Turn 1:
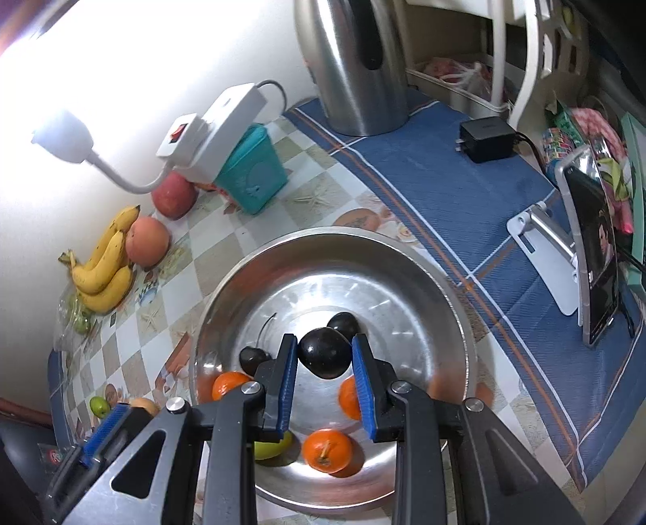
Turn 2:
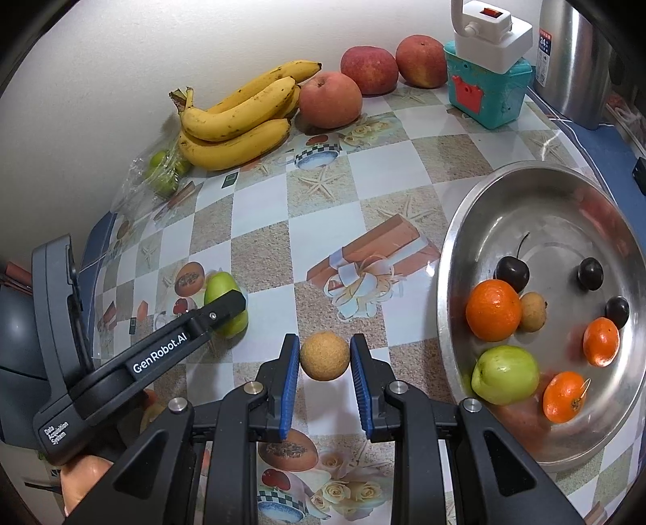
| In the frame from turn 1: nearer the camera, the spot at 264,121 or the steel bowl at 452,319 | steel bowl at 452,319 |
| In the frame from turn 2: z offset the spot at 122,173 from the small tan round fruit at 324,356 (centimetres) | 27.3 |
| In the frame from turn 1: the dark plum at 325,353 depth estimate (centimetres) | 11.2 |
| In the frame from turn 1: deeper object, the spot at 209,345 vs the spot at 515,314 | spot at 209,345 |
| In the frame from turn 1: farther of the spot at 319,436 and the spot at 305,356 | spot at 319,436 |
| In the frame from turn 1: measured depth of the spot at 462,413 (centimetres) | 6.5 |
